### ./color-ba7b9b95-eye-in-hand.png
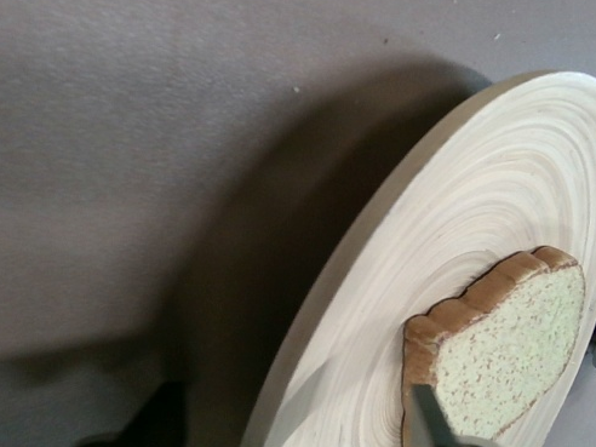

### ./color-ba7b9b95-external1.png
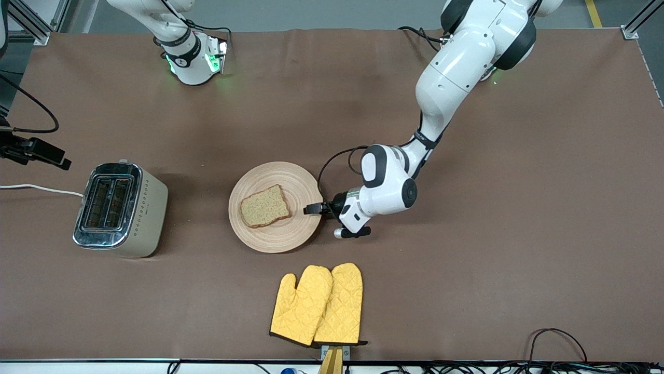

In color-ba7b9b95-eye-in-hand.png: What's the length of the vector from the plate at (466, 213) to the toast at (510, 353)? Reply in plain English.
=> About 96mm, straight-line.
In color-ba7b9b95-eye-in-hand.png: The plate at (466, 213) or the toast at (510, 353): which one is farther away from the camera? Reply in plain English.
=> The toast, by depth.
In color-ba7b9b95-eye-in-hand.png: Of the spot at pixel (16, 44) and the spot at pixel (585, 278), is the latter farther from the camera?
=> Yes.
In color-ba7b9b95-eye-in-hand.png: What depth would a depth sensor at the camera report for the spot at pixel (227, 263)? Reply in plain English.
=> I'd estimate 152mm.
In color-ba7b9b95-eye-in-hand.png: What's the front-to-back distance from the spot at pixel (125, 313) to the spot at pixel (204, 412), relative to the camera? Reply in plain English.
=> By about 30mm.
